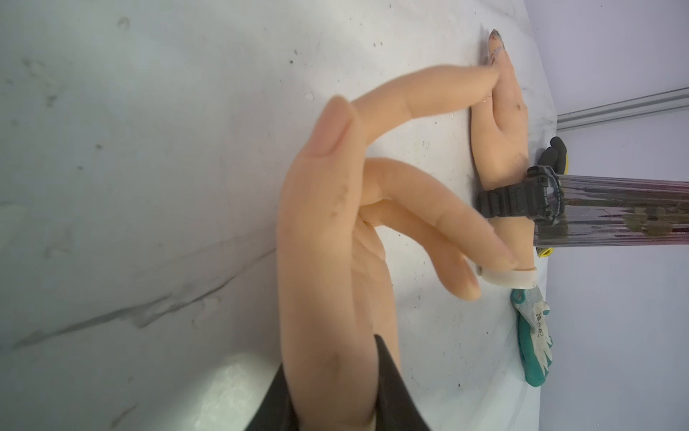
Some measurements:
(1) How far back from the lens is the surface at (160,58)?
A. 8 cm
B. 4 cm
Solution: A
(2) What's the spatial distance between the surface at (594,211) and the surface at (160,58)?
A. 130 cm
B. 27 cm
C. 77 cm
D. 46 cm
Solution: D
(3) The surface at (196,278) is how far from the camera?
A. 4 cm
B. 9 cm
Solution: B
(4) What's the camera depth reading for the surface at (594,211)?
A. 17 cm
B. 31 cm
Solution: B
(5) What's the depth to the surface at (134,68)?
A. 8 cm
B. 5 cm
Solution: A
